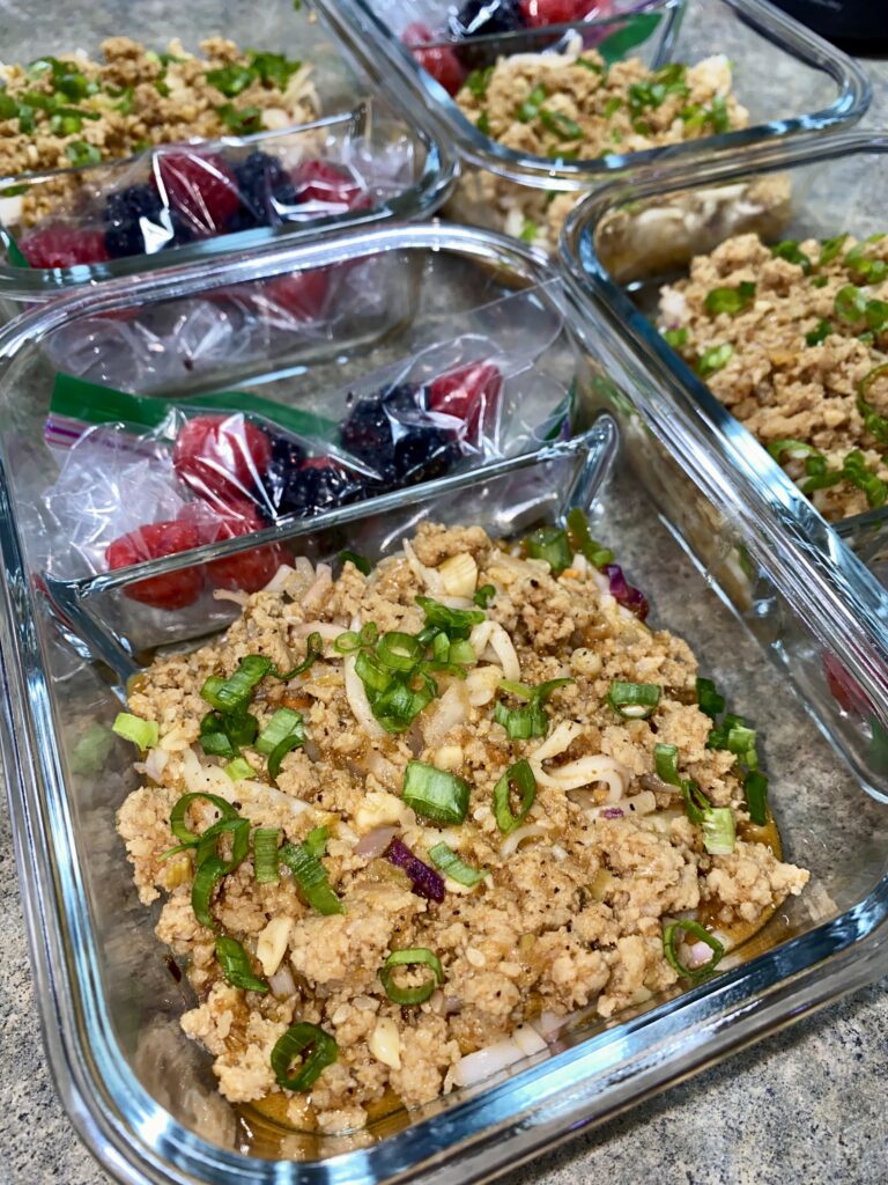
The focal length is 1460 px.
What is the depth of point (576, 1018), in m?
0.275
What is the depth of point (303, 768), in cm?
29.5
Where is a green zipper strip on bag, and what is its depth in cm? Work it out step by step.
Position in the image: (158, 410)
Endpoints: (52, 398), (337, 425)
Apparent span = sqrt((337 - 52)**2 + (425 - 398)**2) = 286 px
True span ~ 7.1 cm
Depth = focal length * true span / apparent span = 1460 * 7.1 / 286 = 36.2 cm
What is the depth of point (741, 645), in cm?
33.5
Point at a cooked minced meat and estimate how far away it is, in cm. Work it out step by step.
Position in the image: (360, 824)
Endpoints: (156, 933), (710, 720)
Apparent span = sqrt((710 - 156)**2 + (933 - 720)**2) = 594 px
True span ~ 11.7 cm
Depth = focal length * true span / apparent span = 1460 * 11.7 / 594 = 28.8 cm
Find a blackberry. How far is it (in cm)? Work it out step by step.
Position in the image: (398, 439)
Endpoints: (352, 409), (448, 470)
Apparent span = sqrt((448 - 352)**2 + (470 - 409)**2) = 114 px
True span ~ 2.8 cm
Depth = focal length * true span / apparent span = 1460 * 2.8 / 114 = 35.9 cm
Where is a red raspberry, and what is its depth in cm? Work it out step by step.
Position in the image: (234, 529)
Endpoints: (202, 502), (264, 587)
Apparent span = sqrt((264 - 202)**2 + (587 - 502)**2) = 105 px
True span ~ 2.4 cm
Depth = focal length * true span / apparent span = 1460 * 2.4 / 105 = 33.4 cm
